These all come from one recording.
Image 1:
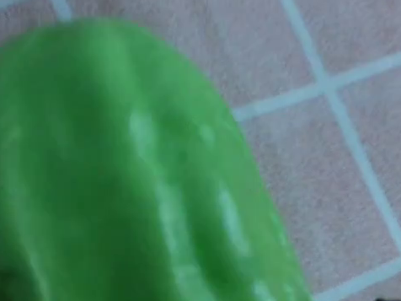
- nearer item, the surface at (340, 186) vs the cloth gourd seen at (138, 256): The cloth gourd seen at (138, 256)
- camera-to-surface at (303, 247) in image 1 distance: 6.7in
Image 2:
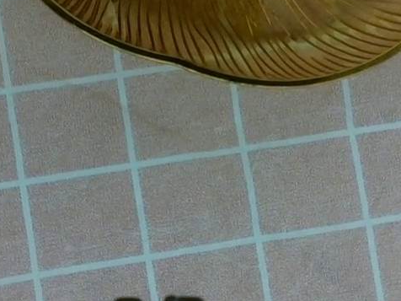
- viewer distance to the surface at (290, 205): 12.9in
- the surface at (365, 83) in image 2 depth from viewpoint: 13.2in
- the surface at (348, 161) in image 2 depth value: 13.1in
